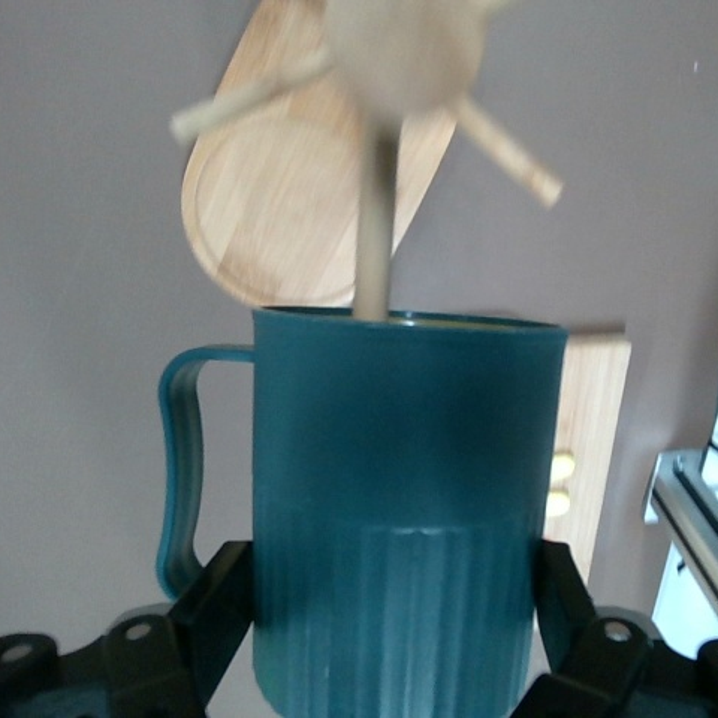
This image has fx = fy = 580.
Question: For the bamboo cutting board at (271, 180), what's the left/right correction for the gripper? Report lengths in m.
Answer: left 0.089

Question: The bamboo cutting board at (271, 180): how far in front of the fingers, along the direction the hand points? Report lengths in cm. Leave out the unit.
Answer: 20.9

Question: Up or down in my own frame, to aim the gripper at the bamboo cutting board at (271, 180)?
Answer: up

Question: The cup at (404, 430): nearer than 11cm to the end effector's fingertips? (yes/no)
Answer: yes

